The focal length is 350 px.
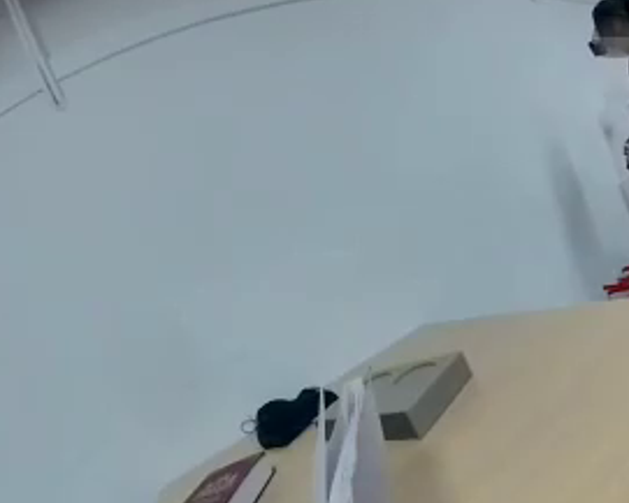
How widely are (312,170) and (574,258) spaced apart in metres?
1.25

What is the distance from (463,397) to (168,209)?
965 millimetres

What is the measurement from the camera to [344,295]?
1.11m

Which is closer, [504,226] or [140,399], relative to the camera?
[140,399]

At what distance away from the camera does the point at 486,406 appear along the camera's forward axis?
39.9cm

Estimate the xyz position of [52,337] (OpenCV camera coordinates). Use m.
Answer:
(-0.771, 0.201, 0.887)

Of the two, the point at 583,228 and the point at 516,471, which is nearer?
the point at 516,471

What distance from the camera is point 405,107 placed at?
1.38 m

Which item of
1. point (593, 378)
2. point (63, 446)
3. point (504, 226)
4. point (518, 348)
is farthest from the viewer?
point (504, 226)

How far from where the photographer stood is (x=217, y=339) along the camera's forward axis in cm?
99.1

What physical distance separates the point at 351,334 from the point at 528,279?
2.676 feet

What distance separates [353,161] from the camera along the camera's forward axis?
1257mm

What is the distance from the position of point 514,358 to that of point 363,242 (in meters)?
0.72

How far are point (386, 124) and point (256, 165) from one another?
517 millimetres

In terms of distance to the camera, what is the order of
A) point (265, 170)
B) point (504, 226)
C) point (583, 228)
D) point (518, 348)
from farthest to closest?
point (583, 228) → point (504, 226) → point (265, 170) → point (518, 348)

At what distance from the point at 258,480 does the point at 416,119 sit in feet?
4.45

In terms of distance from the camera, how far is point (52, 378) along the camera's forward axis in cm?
85.1

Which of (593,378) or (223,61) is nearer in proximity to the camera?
(593,378)

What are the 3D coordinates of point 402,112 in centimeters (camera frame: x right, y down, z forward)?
(32.9, -55.0, 137.2)

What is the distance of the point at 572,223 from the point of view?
4.835ft

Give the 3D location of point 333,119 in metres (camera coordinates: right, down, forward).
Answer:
(0.062, -0.474, 1.288)

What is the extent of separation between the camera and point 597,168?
5.396ft

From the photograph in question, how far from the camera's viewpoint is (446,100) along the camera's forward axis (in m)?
1.45
